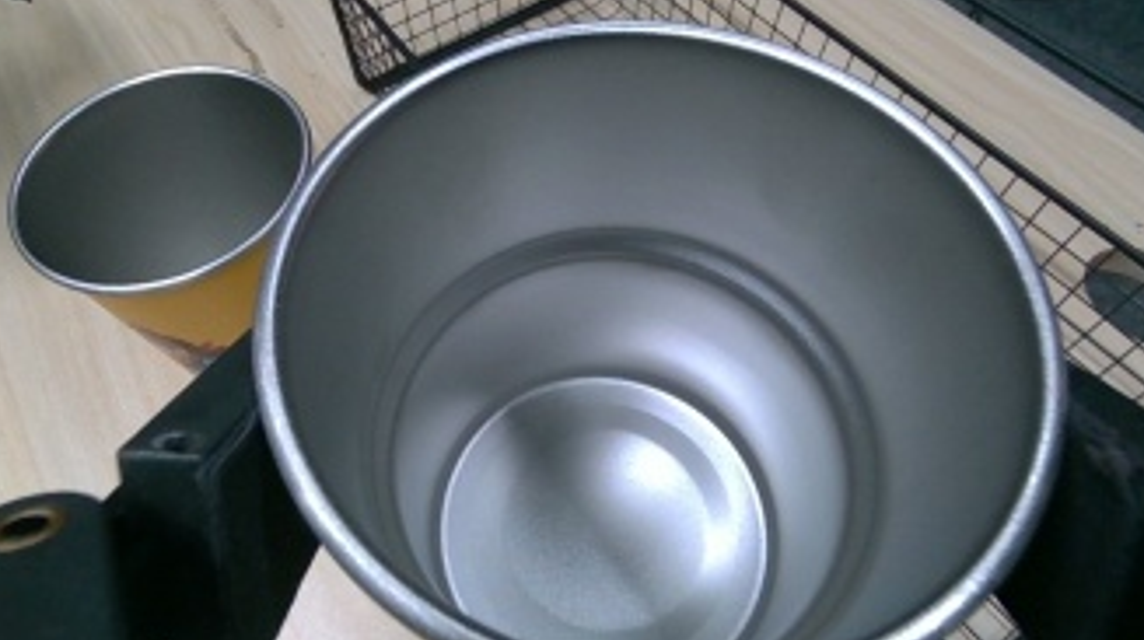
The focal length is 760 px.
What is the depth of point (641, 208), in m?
0.10
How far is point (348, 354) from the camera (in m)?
0.09
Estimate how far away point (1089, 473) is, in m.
0.07
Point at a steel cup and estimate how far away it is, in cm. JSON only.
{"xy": [652, 379], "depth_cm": 12.5}
